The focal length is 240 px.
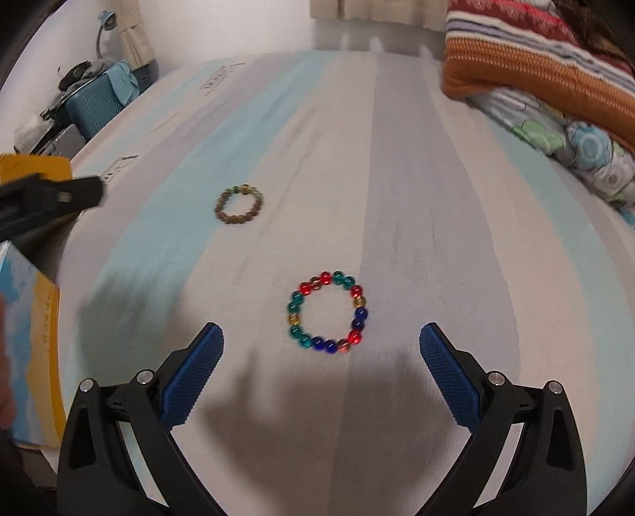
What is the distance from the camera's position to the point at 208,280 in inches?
7.90

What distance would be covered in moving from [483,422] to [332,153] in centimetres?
33.1

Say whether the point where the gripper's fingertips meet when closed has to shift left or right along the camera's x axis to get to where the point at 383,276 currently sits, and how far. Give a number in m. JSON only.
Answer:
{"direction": "right", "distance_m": 0.048}

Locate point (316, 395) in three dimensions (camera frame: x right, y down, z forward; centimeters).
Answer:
(-0.5, 9.2, 14.7)

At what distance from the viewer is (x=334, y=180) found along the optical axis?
27.7cm

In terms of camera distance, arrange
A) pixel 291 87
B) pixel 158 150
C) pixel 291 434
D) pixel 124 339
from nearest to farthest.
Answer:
pixel 291 434 → pixel 124 339 → pixel 158 150 → pixel 291 87

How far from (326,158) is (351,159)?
0.109 feet

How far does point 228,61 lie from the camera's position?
691 millimetres

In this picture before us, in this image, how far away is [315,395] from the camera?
14.7cm

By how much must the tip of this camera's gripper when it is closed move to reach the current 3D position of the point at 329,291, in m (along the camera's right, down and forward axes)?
(0.003, -0.011, 0.063)

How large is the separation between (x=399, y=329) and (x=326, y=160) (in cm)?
23.0

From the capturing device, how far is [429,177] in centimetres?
28.1

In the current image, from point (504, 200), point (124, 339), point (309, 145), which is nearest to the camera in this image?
point (124, 339)

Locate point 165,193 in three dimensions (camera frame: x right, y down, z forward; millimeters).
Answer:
(-222, -91, 282)

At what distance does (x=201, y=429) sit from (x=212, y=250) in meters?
0.162

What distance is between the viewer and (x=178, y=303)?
7.33 inches

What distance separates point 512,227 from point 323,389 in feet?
0.900

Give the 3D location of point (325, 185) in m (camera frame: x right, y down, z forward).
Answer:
(0.001, -0.084, 0.271)

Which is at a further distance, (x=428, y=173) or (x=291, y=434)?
(x=428, y=173)

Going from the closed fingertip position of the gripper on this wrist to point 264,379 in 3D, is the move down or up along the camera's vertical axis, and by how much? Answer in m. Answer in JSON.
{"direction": "down", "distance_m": 0.048}

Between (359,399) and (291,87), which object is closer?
(359,399)

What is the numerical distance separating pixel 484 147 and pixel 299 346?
0.453 metres

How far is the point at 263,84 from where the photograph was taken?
528 millimetres

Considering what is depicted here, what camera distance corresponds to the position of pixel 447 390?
76 mm

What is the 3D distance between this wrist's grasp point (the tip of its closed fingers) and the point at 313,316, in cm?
5.3

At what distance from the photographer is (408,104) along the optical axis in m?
0.433

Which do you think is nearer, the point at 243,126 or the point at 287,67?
the point at 243,126
